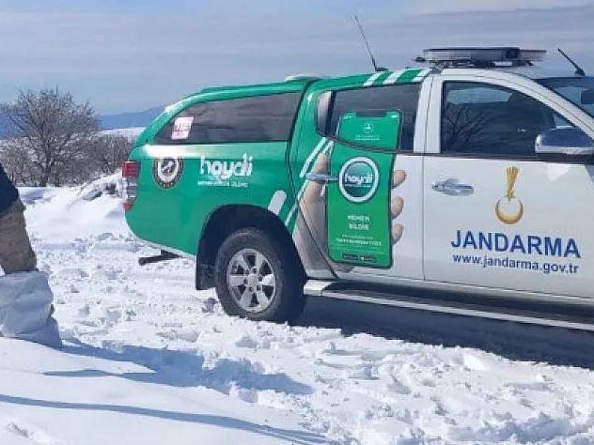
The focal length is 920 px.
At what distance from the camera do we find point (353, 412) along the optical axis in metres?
4.81

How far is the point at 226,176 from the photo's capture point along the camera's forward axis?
7.04 meters

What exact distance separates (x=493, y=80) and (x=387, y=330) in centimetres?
200

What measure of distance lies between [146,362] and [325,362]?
44.9 inches

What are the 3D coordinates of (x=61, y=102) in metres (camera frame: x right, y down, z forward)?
(-14.53, -7.41, 55.66)

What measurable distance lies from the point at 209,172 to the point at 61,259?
3900mm

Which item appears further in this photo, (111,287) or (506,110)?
(111,287)

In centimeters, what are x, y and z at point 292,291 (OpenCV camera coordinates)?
(-3, 51, 678)

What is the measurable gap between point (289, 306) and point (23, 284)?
2015 millimetres

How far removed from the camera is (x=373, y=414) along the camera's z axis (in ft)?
15.6

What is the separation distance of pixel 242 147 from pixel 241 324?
1356 millimetres

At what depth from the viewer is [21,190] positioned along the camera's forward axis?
55.8ft

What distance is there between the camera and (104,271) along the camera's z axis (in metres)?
9.45

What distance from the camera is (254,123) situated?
23.3ft

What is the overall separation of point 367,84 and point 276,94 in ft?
2.60

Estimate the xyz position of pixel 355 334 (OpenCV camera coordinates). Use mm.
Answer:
(422, 813, 6697)

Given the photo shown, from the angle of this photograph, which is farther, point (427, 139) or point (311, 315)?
point (311, 315)

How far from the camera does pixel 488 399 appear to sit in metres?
5.18

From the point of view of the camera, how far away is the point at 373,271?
21.2 feet

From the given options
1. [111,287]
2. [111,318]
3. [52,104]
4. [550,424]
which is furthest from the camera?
[52,104]

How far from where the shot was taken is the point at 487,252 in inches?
231

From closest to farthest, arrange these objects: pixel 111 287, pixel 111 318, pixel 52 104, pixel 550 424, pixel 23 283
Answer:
pixel 550 424, pixel 23 283, pixel 111 318, pixel 111 287, pixel 52 104

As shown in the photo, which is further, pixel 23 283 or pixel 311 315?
pixel 311 315
